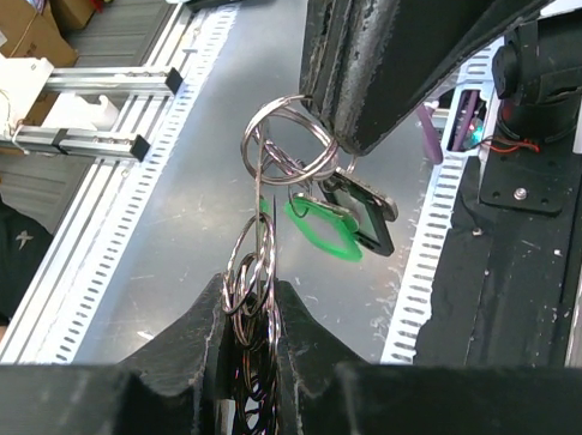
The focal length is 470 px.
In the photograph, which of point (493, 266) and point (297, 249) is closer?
point (493, 266)

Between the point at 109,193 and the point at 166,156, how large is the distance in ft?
0.31

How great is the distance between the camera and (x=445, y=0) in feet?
0.28

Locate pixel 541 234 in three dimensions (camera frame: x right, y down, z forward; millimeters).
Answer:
(223, 15, 431)

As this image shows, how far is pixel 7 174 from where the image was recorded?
2029mm

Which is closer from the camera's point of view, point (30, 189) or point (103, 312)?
point (103, 312)

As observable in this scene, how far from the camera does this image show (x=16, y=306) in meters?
0.68

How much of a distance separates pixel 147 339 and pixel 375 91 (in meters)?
0.48

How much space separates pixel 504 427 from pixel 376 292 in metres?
0.43

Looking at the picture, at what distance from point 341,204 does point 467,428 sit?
118 mm

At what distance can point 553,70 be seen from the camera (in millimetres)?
361

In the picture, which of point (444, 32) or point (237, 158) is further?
point (237, 158)

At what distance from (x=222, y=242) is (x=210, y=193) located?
0.07m

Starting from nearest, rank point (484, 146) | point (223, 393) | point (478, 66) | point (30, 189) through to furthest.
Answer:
1. point (223, 393)
2. point (484, 146)
3. point (478, 66)
4. point (30, 189)

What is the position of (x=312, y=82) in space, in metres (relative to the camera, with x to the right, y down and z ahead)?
(0.004, -0.027, 0.096)

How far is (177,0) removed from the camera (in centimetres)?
73.4

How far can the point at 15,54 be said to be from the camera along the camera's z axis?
1.95 meters

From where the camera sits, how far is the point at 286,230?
1.680 feet

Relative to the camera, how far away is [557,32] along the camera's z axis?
35.6 cm

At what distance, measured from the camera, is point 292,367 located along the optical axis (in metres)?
0.08

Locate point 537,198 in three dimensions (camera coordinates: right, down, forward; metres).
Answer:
(0.223, -0.017, 0.441)

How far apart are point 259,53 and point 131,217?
28.5 cm

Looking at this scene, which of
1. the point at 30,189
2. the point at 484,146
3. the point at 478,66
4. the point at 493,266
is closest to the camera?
the point at 493,266
